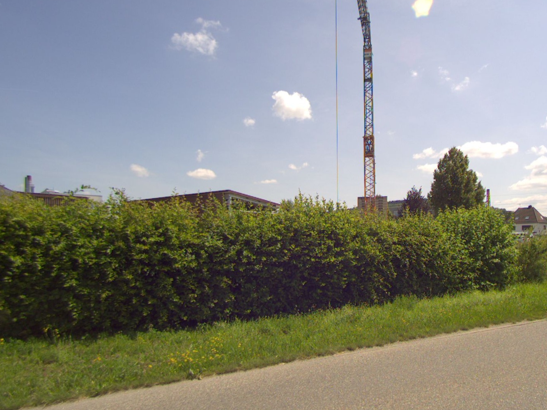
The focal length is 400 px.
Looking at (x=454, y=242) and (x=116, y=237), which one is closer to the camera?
(x=116, y=237)

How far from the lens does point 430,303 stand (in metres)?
8.42

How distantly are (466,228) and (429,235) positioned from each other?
5.61 ft

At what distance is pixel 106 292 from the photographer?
6.87m

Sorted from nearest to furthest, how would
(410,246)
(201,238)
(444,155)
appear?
(201,238)
(410,246)
(444,155)

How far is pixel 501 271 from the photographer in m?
11.7

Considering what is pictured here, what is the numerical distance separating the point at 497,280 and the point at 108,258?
11.5m

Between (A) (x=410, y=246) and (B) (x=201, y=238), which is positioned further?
(A) (x=410, y=246)

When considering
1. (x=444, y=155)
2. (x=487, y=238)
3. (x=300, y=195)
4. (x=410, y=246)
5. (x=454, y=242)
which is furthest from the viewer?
(x=444, y=155)

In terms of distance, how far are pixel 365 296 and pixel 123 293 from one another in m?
5.11

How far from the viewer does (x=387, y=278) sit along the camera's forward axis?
9791 mm

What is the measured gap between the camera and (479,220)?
1179cm

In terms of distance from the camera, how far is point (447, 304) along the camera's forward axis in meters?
8.09

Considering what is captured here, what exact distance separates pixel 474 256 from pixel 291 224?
655cm

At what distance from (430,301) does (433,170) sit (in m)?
39.1

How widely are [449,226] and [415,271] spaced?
200 centimetres

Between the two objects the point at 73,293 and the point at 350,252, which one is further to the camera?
the point at 350,252

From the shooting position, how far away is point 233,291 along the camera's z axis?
28.0 feet

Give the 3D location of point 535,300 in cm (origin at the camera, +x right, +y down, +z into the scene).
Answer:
(592, 206, 846)

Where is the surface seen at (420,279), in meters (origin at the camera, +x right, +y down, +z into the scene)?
(3.83, 1.88, 10.14)

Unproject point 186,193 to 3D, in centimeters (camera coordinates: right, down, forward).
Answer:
(-635, -83, 3085)

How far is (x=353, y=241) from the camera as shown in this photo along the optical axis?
9086 millimetres

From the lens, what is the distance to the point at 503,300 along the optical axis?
8.31 metres
